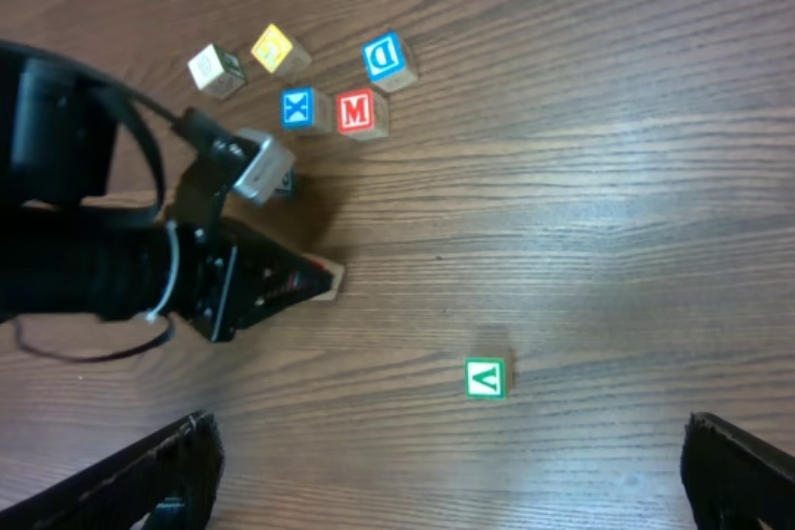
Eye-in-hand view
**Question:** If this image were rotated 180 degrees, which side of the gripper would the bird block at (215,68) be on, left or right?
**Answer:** right

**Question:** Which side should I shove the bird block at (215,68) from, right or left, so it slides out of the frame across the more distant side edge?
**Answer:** left

